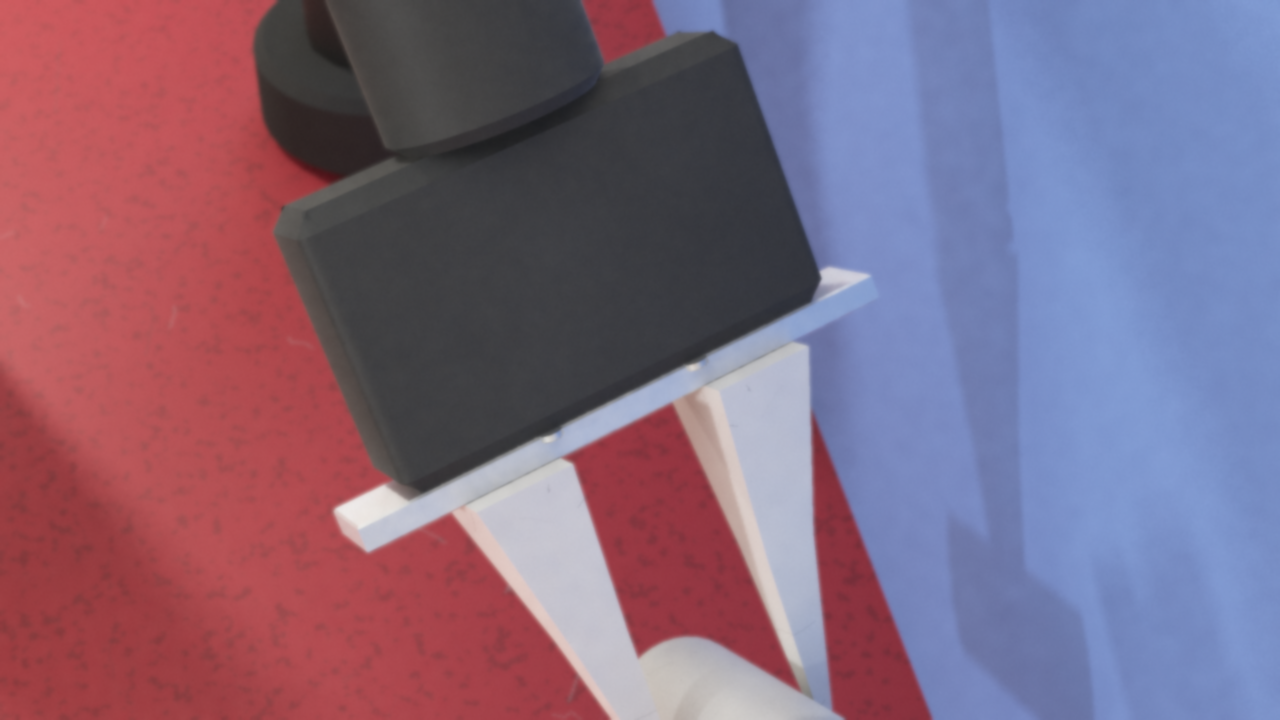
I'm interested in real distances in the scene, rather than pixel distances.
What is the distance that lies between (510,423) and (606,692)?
0.063m

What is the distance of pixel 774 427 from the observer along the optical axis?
458 millimetres

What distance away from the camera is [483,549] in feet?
1.513

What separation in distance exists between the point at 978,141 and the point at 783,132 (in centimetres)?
18.5

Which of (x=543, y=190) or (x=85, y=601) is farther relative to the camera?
(x=85, y=601)

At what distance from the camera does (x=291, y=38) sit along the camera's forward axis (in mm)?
784

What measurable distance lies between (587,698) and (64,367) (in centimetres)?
21.5

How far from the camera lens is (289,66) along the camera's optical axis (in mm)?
771

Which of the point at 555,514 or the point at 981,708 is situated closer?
the point at 555,514

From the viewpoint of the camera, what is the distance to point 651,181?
0.441 m

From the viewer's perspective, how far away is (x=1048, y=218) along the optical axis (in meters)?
0.466

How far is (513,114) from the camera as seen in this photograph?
0.418 meters

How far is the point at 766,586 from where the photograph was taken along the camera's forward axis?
476 millimetres

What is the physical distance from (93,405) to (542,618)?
0.941ft

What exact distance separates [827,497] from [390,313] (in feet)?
0.897

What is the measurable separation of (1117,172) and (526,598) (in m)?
0.147

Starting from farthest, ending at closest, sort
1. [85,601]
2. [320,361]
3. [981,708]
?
[320,361], [85,601], [981,708]

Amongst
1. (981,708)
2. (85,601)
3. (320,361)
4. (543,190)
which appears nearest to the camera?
(543,190)

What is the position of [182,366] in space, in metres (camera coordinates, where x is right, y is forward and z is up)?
(-0.147, 0.712, -0.002)

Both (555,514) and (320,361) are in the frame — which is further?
(320,361)

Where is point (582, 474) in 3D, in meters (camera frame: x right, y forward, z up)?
(-0.018, 0.678, -0.035)

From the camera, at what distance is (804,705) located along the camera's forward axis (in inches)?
18.08

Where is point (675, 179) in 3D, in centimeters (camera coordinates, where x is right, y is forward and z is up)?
(0.7, 44.3, 3.6)
